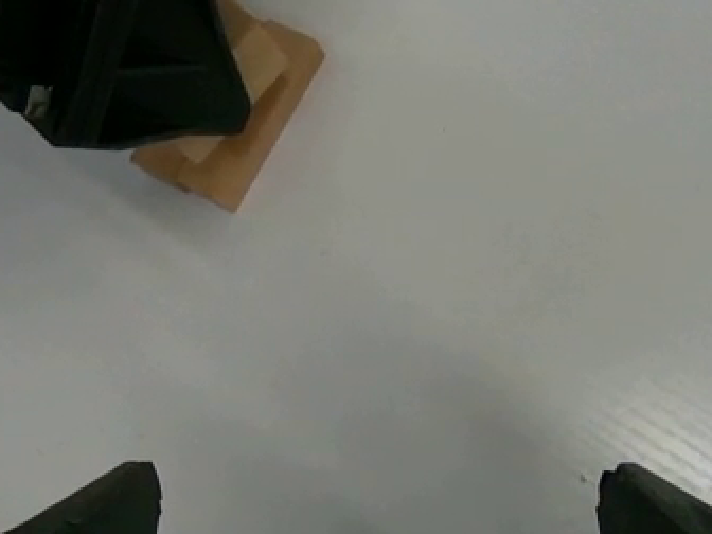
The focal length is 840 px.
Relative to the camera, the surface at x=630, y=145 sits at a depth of 296 millimetres.
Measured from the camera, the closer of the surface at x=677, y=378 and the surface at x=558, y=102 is the surface at x=677, y=378.
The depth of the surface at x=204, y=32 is 263 millimetres.
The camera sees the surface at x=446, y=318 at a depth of 300 millimetres.
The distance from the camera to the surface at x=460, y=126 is 320 millimetres.
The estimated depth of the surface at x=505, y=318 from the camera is 293 millimetres.
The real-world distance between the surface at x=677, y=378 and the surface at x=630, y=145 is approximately 84 millimetres.
